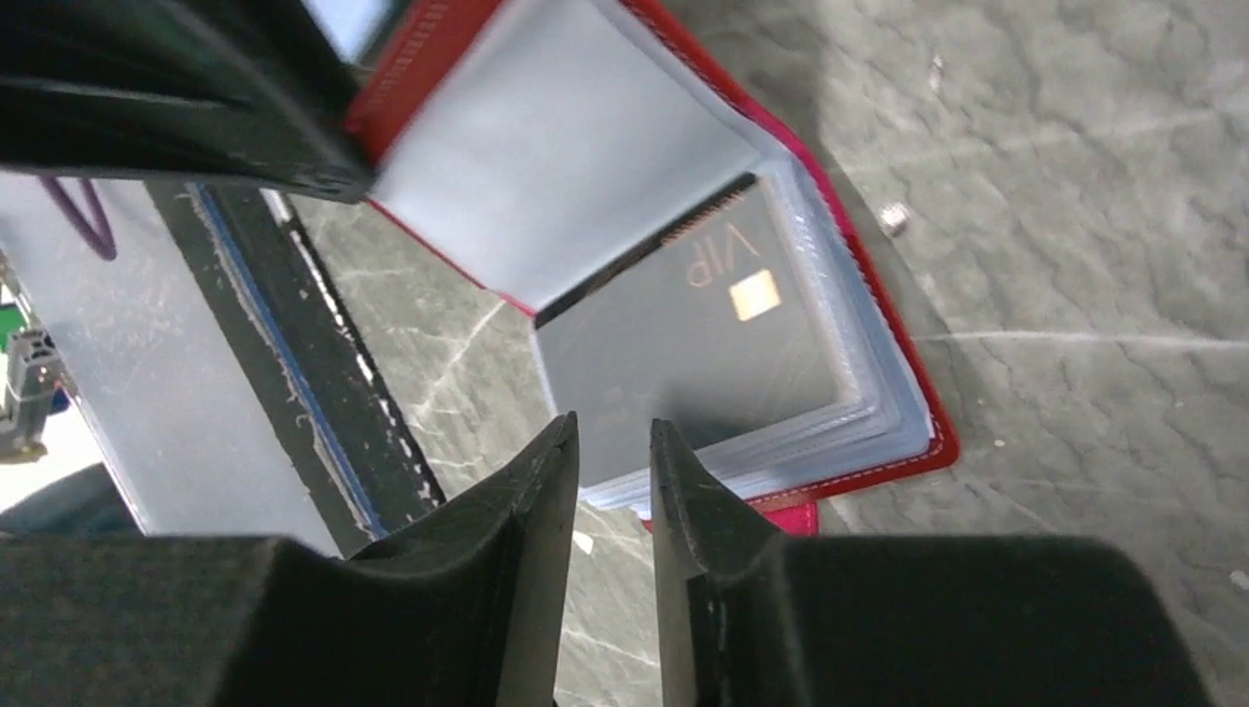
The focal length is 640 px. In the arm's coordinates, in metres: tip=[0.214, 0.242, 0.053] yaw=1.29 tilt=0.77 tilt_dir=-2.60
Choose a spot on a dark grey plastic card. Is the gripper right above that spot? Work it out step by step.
Dark grey plastic card: at (687, 339)
Going straight down, the gripper lands at: (657, 401)
Gap right in the image ≈ 0.007 m
Gap up in the image ≈ 0.018 m
Image right, in the arm's axes = (cos(yaw), sin(yaw)) = (cos(1.29), sin(1.29)) = (0.277, 0.961)
Image up, in the arm's axes = (-sin(yaw), cos(yaw)) = (-0.961, 0.277)
Move = gap right × image right + gap up × image up = 0.007 × (0.277, 0.961) + 0.018 × (-0.961, 0.277) = (-0.015, 0.012) m
Goal = tip + move = (0.214, 0.242) + (-0.015, 0.012) = (0.199, 0.254) m
Length of the move = √((-0.015)² + 0.012²) = 0.019 m
Lined up (within 0.02 m)? 0.019 < 0.02, so yes
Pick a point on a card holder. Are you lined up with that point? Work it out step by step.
Card holder: at (575, 148)
Going straight down, the gripper lands at: (657, 401)
Gap right in the image ≈ -0.021 m
Gap up in the image ≈ 0.062 m
Image right, in the arm's axes = (cos(yaw), sin(yaw)) = (cos(1.29), sin(1.29)) = (0.277, 0.961)
Image up, in the arm's axes = (-sin(yaw), cos(yaw)) = (-0.961, 0.277)
Move = gap right × image right + gap up × image up = -0.021 × (0.277, 0.961) + 0.062 × (-0.961, 0.277) = (-0.065, -0.003) m
Goal = tip + move = (0.214, 0.242) + (-0.065, -0.003) = (0.149, 0.239) m
Length of the move = √((-0.065)² + (-0.003)²) = 0.065 m
Lined up (within 0.02 m)? 0.065 ≥ 0.02, so no
